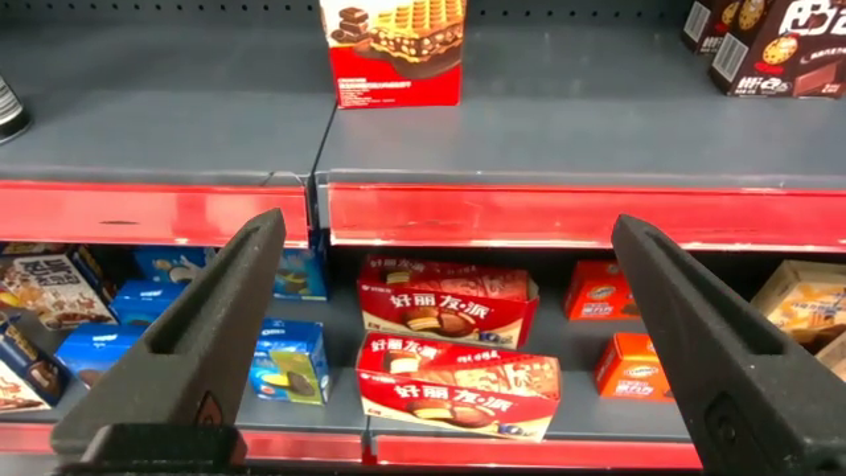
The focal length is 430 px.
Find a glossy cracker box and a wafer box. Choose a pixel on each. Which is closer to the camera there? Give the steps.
Glossy cracker box: at (468, 303), depth ≈ 58.4 cm
Wafer box: at (442, 384), depth ≈ 49.0 cm
Comparison: 49.0 < 58.4
Closer to the camera: wafer box
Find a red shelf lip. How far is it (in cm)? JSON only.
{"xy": [66, 212], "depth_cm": 29.0}
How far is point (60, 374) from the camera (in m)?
0.586
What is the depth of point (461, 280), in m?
0.588
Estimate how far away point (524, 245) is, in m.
0.284
